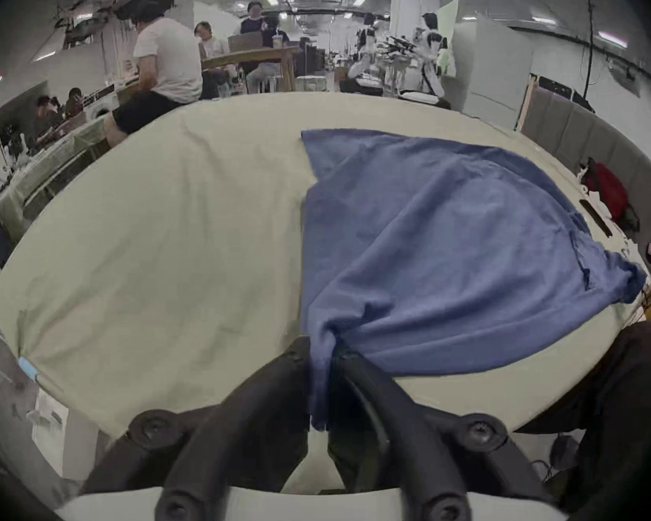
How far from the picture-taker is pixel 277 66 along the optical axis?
189.3cm

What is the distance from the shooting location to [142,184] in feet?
0.920

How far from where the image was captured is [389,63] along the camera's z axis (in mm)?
2548

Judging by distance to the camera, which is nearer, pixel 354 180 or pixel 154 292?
pixel 154 292

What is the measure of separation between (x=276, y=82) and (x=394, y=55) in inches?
74.96

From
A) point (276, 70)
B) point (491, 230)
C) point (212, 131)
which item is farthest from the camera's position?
point (276, 70)

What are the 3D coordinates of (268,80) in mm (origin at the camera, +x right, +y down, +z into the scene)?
(-675, -2197, 2081)

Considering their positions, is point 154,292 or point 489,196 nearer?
point 154,292

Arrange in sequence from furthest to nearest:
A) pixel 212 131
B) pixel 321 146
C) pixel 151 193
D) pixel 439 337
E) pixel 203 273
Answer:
pixel 212 131 > pixel 321 146 > pixel 151 193 > pixel 203 273 > pixel 439 337

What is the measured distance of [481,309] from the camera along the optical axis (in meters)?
0.160

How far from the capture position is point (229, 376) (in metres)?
0.126

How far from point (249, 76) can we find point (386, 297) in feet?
10.256

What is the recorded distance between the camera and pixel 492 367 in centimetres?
13.7

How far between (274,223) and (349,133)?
277 mm

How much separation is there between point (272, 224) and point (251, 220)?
0.95 inches

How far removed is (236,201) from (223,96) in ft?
8.861

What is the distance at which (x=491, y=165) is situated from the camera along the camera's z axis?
14.05 inches

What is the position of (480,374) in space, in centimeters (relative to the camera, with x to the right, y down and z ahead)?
(12.3, 9.2, 13.6)

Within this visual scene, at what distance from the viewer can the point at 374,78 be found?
109.74 inches

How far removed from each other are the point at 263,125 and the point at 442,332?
0.534 metres

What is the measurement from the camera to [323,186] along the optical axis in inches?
10.16

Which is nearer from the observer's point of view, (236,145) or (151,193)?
(151,193)

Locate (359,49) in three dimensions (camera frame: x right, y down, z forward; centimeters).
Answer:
(57.3, -324.0, 239.7)
